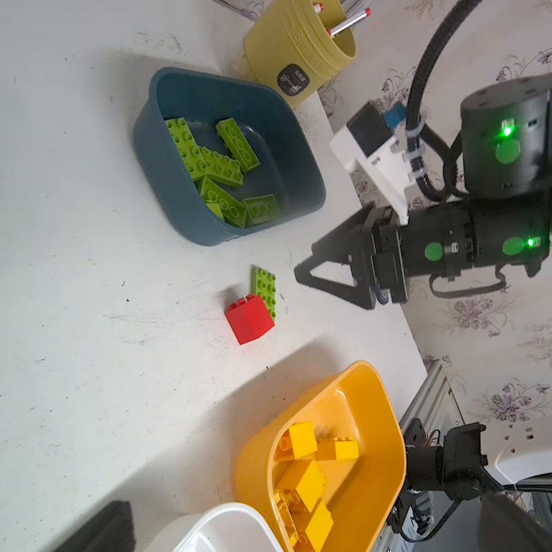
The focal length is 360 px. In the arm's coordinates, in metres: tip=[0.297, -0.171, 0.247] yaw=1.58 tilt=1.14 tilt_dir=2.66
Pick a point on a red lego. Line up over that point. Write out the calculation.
Red lego: at (247, 315)
Going straight down, the gripper lands at: (48, 514)
Gap right in the image ≈ 0.129 m
Gap up in the image ≈ 0.175 m
Image right, in the arm's axes = (cos(yaw), sin(yaw)) = (cos(1.58), sin(1.58)) = (-0.009, 1.000)
Image up, in the arm's axes = (-sin(yaw), cos(yaw)) = (-1.000, -0.009)
Move = gap right × image right + gap up × image up = 0.129 × (-0.009, 1.000) + 0.175 × (-1.000, -0.009) = (-0.176, 0.127) m
Target = tip + move = (0.297, -0.171) + (-0.176, 0.127) = (0.121, -0.044) m
Length of the move = √((-0.176)² + 0.127²) = 0.217 m
Lined up before moving (within 0.02 m)? 0.217 ≥ 0.02, so no
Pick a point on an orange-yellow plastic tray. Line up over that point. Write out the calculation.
Orange-yellow plastic tray: at (346, 405)
Going straight down, the gripper lands at: (48, 514)
Gap right in the image ≈ 0.333 m
Gap up in the image ≈ 0.123 m
Image right, in the arm's axes = (cos(yaw), sin(yaw)) = (cos(1.58), sin(1.58)) = (-0.009, 1.000)
Image up, in the arm's axes = (-sin(yaw), cos(yaw)) = (-1.000, -0.009)
Move = gap right × image right + gap up × image up = 0.333 × (-0.009, 1.000) + 0.123 × (-1.000, -0.009) = (-0.126, 0.332) m
Target = tip + move = (0.297, -0.171) + (-0.126, 0.332) = (0.171, 0.161) m
Length of the move = √((-0.126)² + 0.332²) = 0.355 m
Lined up before moving (within 0.02 m)? 0.355 ≥ 0.02, so no
